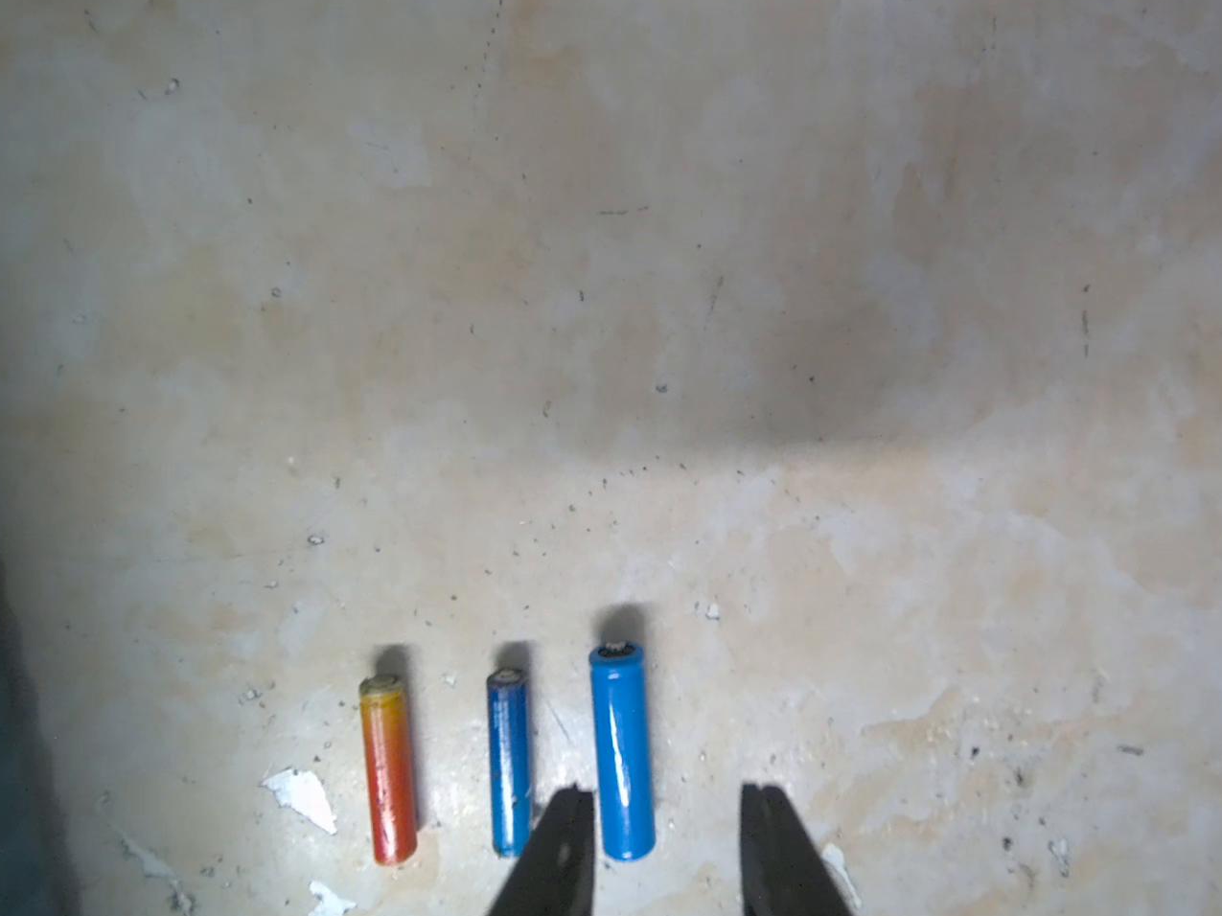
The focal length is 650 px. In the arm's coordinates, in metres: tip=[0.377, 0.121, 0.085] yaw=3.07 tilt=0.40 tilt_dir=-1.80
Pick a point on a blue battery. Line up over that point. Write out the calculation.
Blue battery: pixel (617, 664)
Spot straight below the gripper: (624, 666)
Error right in the picture ~ -0.002 m
Error up in the picture ~ 0.000 m
Picture right, in the arm's axes = (cos(yaw), sin(yaw)) = (cos(3.07), sin(3.07)) = (-0.997, 0.072)
Picture up, in the arm's axes = (-sin(yaw), cos(yaw)) = (-0.072, -0.997)
Move = error right * picture right + error up * picture up = -0.002 * (-0.997, 0.072) + 0.000 * (-0.072, -0.997) = (0.002, 0.000) m
Target = tip + move = (0.377, 0.121) + (0.002, 0.000) = (0.379, 0.121) m
Distance to move = sqrt(0.002**2 + 0.000**2) = 0.002 m
Lined up to begin with (within 0.02 m)? 0.002 < 0.02, so yes
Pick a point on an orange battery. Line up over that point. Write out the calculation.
Orange battery: pixel (381, 692)
Spot straight below the gripper: (624, 666)
Error right in the picture ~ -0.059 m
Error up in the picture ~ -0.006 m
Picture right, in the arm's axes = (cos(yaw), sin(yaw)) = (cos(3.07), sin(3.07)) = (-0.997, 0.072)
Picture up, in the arm's axes = (-sin(yaw), cos(yaw)) = (-0.072, -0.997)
Move = error right * picture right + error up * picture up = -0.059 * (-0.997, 0.072) + (-0.006) * (-0.072, -0.997) = (0.059, 0.002) m
Target = tip + move = (0.377, 0.121) + (0.059, 0.002) = (0.436, 0.123) m
Distance to move = sqrt(0.059**2 + 0.002**2) = 0.059 m
Lined up to begin with (within 0.02 m)? 0.059 >= 0.02, so no
